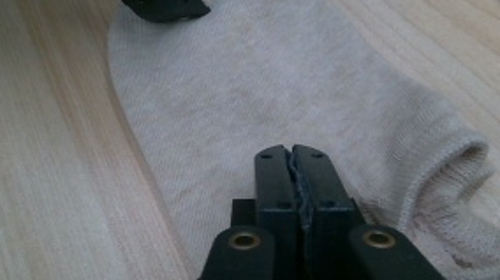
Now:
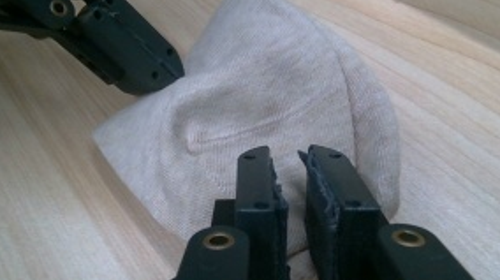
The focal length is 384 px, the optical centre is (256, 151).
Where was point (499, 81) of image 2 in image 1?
out of view
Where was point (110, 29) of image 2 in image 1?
moved
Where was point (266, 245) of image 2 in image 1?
on the gripper
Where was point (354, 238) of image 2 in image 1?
on the gripper
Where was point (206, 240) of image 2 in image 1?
on the gripper
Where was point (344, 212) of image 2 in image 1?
on the gripper
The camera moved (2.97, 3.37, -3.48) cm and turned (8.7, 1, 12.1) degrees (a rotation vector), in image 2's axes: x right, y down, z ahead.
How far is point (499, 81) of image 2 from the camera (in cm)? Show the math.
In image 1: out of view, so can't triangulate
Depth ≈ 13.7 cm
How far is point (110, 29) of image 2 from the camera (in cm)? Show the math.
In image 1: it moved, so can't triangulate
Depth ≈ 13.0 cm
